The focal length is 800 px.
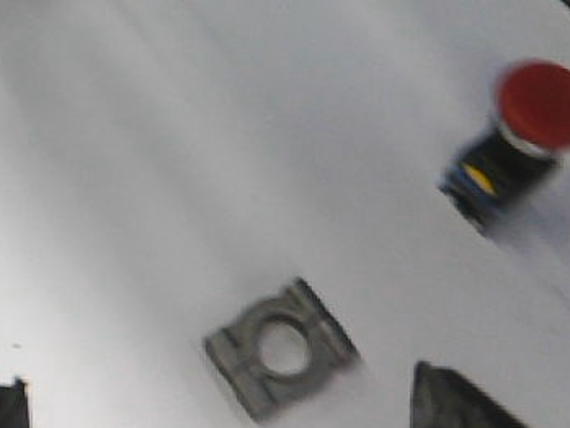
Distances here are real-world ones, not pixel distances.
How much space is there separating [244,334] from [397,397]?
6.9cm

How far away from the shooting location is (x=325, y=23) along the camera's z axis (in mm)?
425

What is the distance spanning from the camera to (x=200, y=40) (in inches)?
16.07

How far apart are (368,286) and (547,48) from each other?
0.563 ft

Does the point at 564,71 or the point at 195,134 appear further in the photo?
the point at 195,134

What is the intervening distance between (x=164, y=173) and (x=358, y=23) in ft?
0.448

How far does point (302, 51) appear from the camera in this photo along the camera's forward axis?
41.4 centimetres

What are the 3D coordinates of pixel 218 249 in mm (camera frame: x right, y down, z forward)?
(-30, 16, 358)

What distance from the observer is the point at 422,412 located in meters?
0.110

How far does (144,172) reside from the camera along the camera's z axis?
1.212 ft

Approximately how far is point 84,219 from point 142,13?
0.397ft

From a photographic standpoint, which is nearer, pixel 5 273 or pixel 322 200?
pixel 5 273

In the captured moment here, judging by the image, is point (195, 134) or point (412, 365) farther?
point (195, 134)

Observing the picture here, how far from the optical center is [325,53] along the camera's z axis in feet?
1.364

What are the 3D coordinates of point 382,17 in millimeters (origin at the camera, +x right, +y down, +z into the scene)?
(51, -103, 431)

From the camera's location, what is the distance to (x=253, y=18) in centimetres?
41.9

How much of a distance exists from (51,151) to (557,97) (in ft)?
0.716

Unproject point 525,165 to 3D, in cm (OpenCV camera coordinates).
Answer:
(9.7, -2.0, 34.1)

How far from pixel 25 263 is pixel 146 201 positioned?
61 mm

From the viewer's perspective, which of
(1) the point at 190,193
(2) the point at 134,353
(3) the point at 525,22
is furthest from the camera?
(3) the point at 525,22

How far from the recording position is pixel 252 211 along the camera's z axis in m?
0.369

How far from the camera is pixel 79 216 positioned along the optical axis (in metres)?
0.354

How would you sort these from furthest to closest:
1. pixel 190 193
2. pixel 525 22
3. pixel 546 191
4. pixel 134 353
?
pixel 525 22
pixel 546 191
pixel 190 193
pixel 134 353
